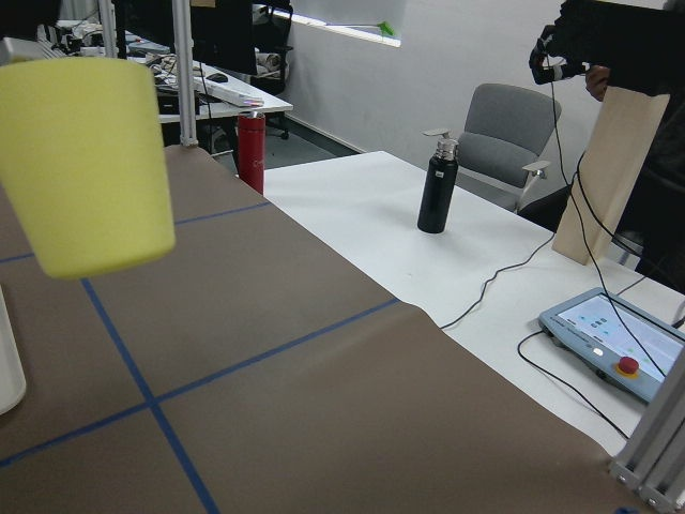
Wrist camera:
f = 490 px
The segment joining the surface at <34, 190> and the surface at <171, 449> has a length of 15.3 inches.
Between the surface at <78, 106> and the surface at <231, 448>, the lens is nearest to the surface at <78, 106>.
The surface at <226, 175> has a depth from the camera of 46.2 inches.
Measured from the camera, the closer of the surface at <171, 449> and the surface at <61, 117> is the surface at <61, 117>.
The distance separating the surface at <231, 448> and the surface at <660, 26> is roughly 41.3 inches.
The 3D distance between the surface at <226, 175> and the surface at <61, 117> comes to 38.8 inches.
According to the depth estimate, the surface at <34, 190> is 8.6 inches from the camera.
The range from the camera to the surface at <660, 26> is 36.9 inches.
